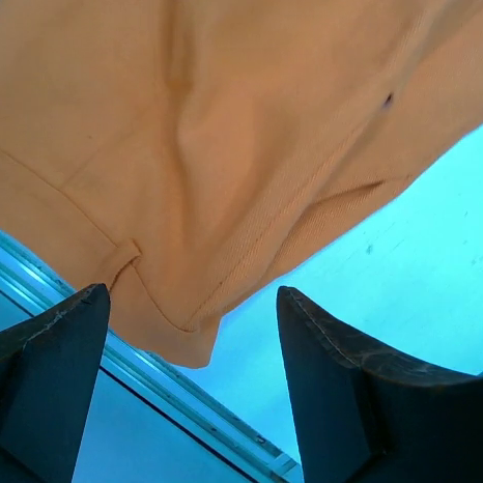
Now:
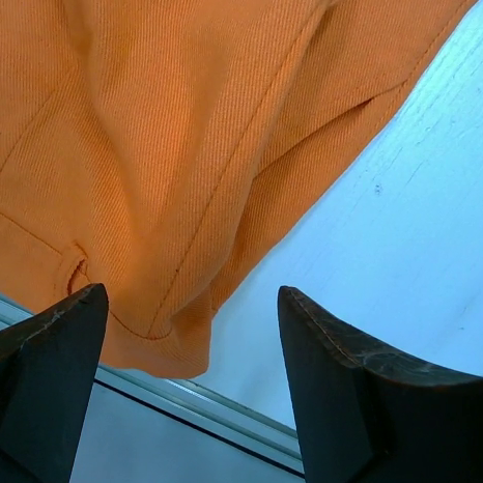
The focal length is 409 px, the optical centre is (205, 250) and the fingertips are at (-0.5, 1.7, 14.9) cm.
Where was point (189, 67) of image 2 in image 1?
[260, 128]
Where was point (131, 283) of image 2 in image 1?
[177, 283]
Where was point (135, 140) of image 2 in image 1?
[204, 172]
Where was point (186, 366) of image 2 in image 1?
[195, 358]
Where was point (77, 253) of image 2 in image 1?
[133, 249]
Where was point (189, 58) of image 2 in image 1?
[261, 121]
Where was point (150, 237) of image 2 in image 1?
[200, 251]
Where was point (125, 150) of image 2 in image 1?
[193, 178]
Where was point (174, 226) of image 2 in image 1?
[226, 249]
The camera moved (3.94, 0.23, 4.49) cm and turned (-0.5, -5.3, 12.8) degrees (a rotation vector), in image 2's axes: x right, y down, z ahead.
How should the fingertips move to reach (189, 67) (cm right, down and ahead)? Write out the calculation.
Match in image 1: (260, 128)
Lens distortion: small
Without the rotation = (260, 128) rotated by (0.5, 5.3, -12.8) degrees = (269, 109)
Shift in x = 269 - 189 = 80 px
Pixels from centre = 269 - 205 = 64 px
Depth = (focal length * move right - pixels from centre * move ahead) / shift = (409 * 3.94 - 64 * 4.49) / 80 = (1611.46 - 287.36) / 80 = 1324.1 / 80 = 16.6 cm
Right of the camera = (x - centre x) * depth / focal length = (189 - 205) * 16.6 / 409 = -0.6 cm
Down from the camera = (y - centre y) * depth / focal length = (67 - 250) * 16.6 / 409 = -7.4 cm
From the fingertips = (right, down, depth) - fingertips = (-0.6, -7.4, 16.6) - (-0.5, 1.7, 14.9) = (-0.1, -9.1, 1.7) cm
Would the fingertips close on that exact spot? no
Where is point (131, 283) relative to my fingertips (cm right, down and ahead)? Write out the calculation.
Match in image 1: (177, 283)
Lens distortion: small
Without the rotation = (177, 283) rotated by (0.5, 5.3, -12.8) degrees = (222, 281)
Shift in x = 222 - 131 = 91 px
Pixels from centre = 222 - 205 = 17 px
Depth = (focal length * move right - pixels from centre * move ahead) / shift = (409 * 3.94 - 17 * 4.49) / 91 = (1611.46 - 76.33) / 91 = 1535.13 / 91 = 16.9 cm
Right of the camera = (x - centre x) * depth / focal length = (131 - 205) * 16.9 / 409 = -3.1 cm
Down from the camera = (y - centre y) * depth / focal length = (283 - 250) * 16.9 / 409 = 1.4 cm
From the fingertips = (right, down, depth) - fingertips = (-3.1, 1.4, 16.9) - (-0.5, 1.7, 14.9) = (-2.6, -0.3, 2.0) cm
Would the fingertips close on that exact spot? maybe
